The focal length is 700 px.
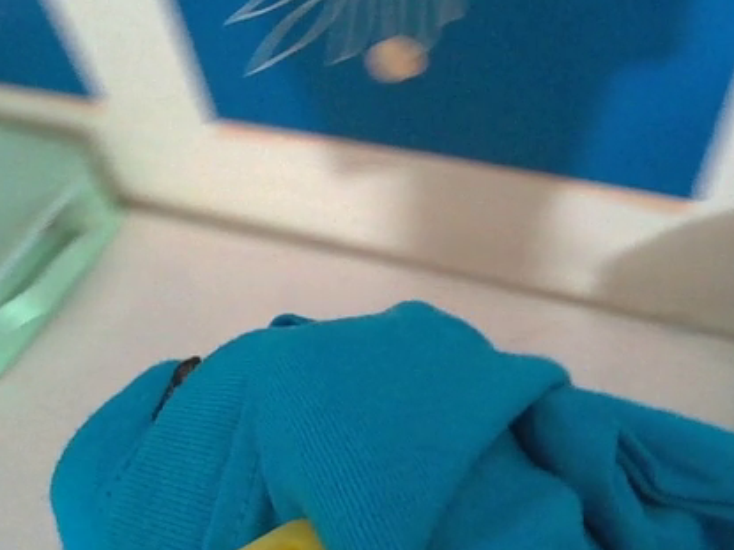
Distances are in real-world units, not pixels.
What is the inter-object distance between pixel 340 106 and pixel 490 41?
0.464 feet

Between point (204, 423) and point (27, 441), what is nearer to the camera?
point (204, 423)

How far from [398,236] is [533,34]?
248 mm

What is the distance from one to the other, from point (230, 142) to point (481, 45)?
268 millimetres

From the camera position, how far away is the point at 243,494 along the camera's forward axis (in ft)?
0.31

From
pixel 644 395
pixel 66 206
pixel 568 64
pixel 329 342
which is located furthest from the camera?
pixel 66 206

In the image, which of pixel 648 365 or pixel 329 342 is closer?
pixel 329 342

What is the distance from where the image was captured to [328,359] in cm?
10.1

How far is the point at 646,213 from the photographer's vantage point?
534 millimetres

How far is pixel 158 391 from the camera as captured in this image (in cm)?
11.8

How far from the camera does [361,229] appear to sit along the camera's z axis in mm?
676

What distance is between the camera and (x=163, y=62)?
0.60m

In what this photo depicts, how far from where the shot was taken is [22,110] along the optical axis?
0.73m

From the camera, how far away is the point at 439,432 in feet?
0.30

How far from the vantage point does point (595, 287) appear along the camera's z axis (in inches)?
24.26

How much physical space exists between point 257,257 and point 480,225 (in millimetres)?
230

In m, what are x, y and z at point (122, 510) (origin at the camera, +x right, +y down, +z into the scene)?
(-0.035, 0.034, 0.098)

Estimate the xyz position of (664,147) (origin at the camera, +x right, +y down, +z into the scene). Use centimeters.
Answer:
(20.5, -8.7, 48.6)

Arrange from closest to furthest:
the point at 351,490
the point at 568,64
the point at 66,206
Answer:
the point at 351,490, the point at 568,64, the point at 66,206

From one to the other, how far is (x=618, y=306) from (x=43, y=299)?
537 mm

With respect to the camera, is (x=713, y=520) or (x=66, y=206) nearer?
(x=713, y=520)

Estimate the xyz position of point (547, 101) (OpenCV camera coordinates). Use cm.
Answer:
(12.6, -12.0, 49.4)

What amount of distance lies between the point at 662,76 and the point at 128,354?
49.8 cm
